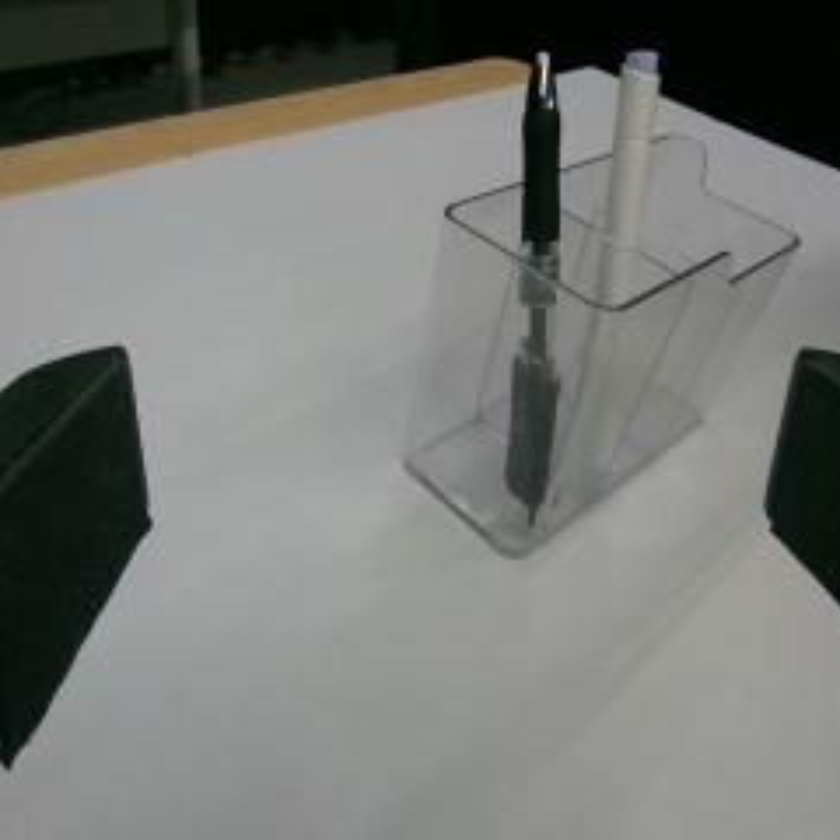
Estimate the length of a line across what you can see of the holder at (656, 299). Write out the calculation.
Physical size ≈ 15.5 cm
Edge pixels: (418, 478), (702, 183)
Apparent size = √((702 − 418)² + (478 − 183)²) = 409 px
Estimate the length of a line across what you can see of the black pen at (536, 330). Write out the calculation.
Physical size ≈ 13.3 cm
Edge pixels: (528, 509), (550, 68)
Apparent size = √((550 − 528)² + (509 − 68)²) = 442 px
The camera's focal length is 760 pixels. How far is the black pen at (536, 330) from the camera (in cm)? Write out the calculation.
Depth = focal length × physical size / apparent size = 760 × 13.3 / 442 = 22.9 cm
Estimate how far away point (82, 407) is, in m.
0.084
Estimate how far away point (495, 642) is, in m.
0.232
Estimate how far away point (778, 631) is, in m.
0.247
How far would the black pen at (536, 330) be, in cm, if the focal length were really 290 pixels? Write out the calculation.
Depth = focal length × physical size / apparent size = 290 × 13.3 / 442 = 8.7 cm
